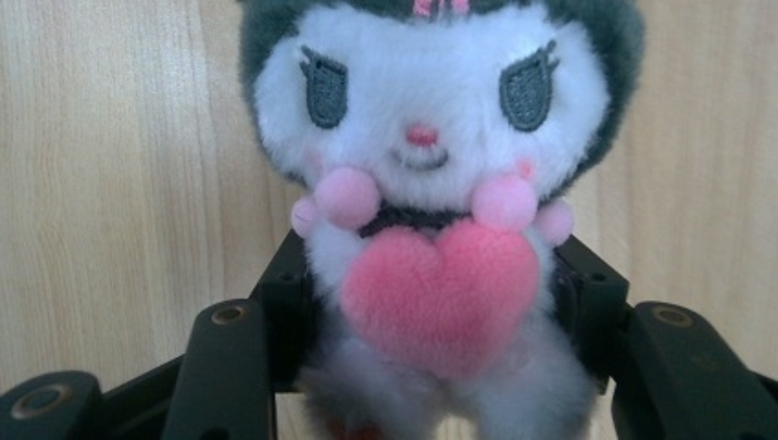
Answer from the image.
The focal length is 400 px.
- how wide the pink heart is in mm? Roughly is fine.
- around 29 millimetres
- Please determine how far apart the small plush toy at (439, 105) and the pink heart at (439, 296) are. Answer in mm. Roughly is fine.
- around 31 millimetres
